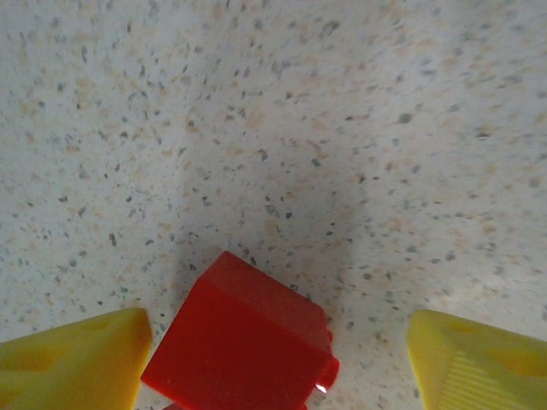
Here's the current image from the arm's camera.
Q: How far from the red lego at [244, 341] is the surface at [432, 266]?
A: approx. 2.6 inches
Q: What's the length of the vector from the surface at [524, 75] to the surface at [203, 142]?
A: approx. 4.0 inches
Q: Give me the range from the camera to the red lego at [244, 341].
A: approx. 3.2 inches
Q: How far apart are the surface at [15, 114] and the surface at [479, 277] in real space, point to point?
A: approx. 6.4 inches
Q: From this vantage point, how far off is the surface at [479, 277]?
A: approx. 4.2 inches
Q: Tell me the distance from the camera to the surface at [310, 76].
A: approx. 4.1 inches
